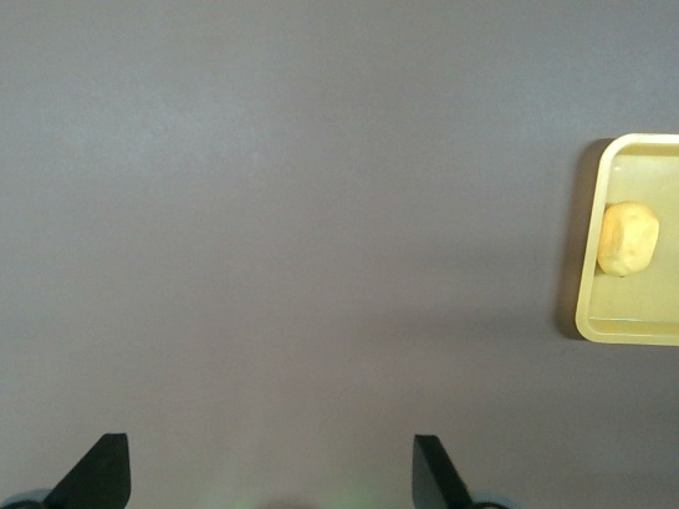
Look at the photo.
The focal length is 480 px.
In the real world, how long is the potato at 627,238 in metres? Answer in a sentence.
The longest visible dimension of the potato at 627,238 is 0.090 m.

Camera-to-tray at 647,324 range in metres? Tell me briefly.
The tray at 647,324 is at a depth of 0.618 m.

